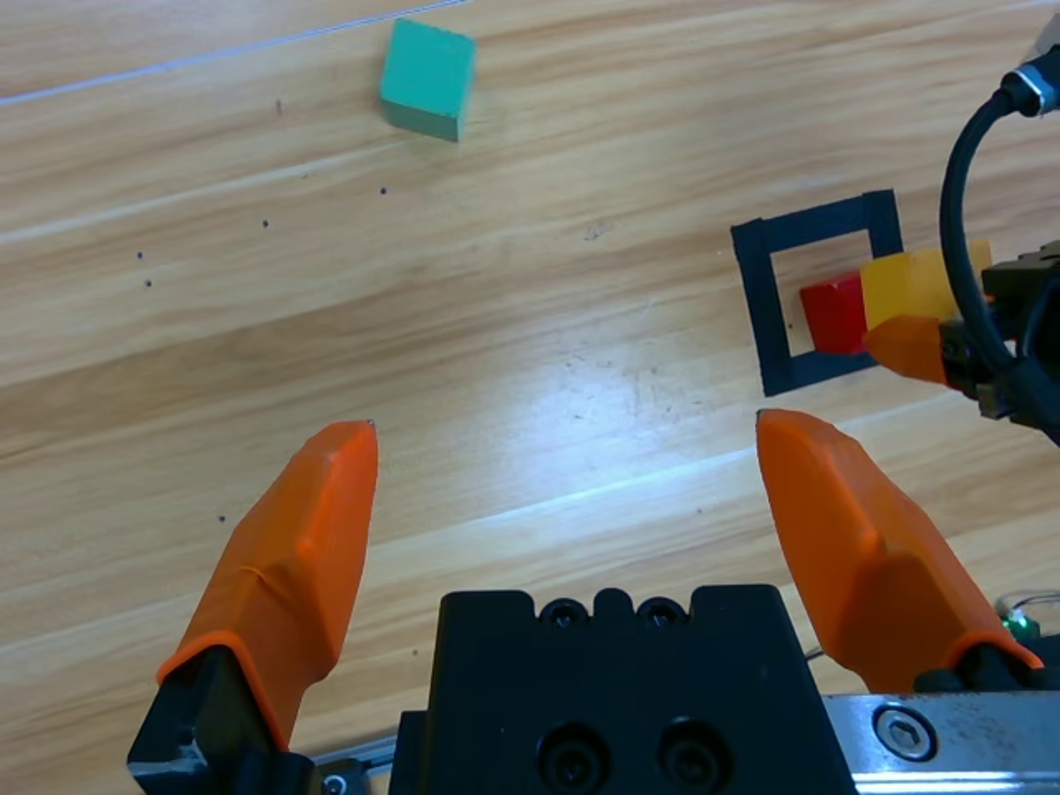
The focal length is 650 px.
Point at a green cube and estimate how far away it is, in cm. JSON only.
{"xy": [428, 73], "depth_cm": 31.7}
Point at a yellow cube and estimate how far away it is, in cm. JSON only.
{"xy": [906, 282], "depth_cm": 30.1}
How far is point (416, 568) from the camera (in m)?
0.38
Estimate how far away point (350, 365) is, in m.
0.37
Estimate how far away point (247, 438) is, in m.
0.37
